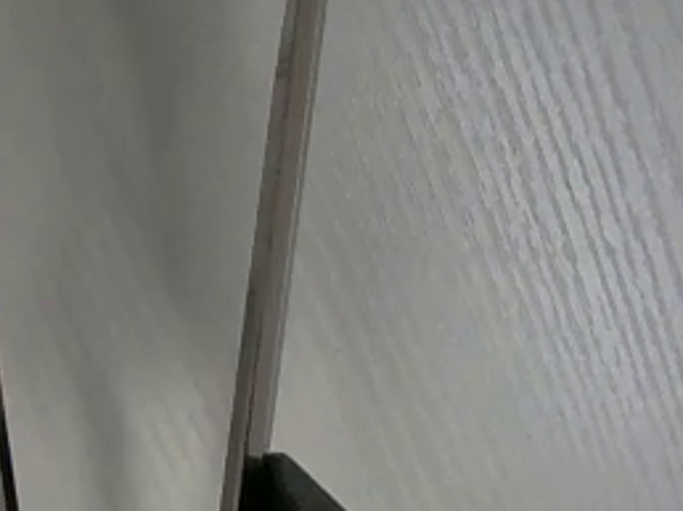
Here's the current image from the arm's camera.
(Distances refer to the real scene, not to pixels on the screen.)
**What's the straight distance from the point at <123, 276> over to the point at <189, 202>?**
roughly 1.8 cm

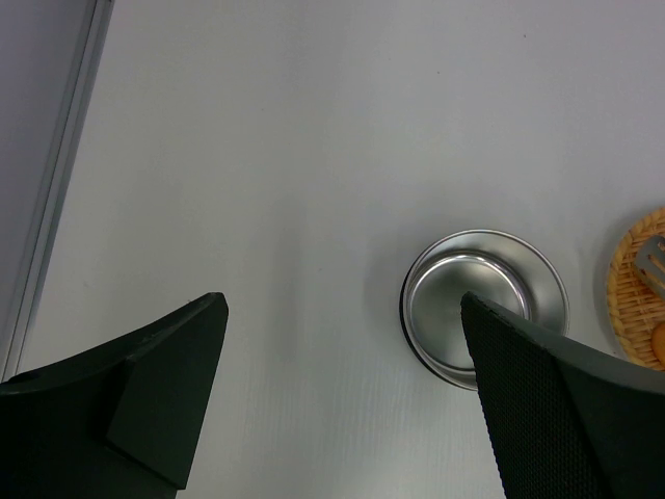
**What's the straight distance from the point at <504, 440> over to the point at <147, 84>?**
roughly 47.1 cm

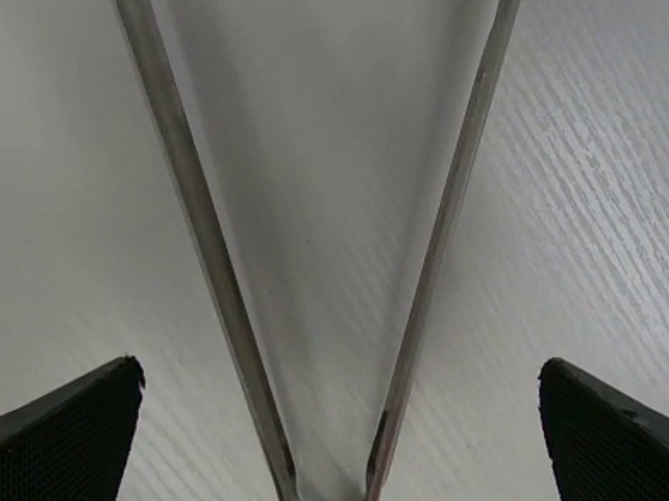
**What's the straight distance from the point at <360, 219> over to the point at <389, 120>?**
roughly 2.8 cm

